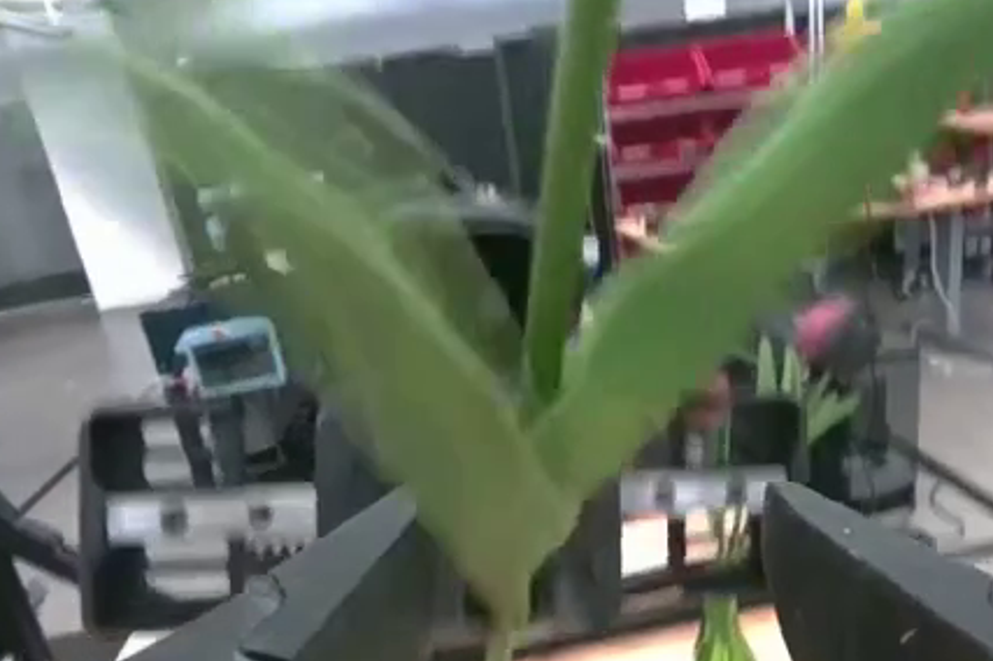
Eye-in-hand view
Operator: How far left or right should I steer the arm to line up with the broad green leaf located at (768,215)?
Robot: Should be 1.0 centimetres to the right.
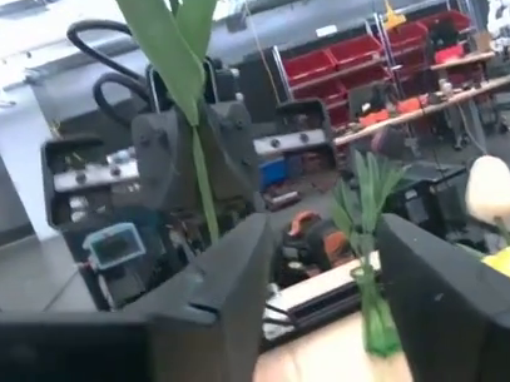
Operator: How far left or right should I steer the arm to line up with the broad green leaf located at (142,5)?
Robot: Should be 6.3 centimetres to the left.
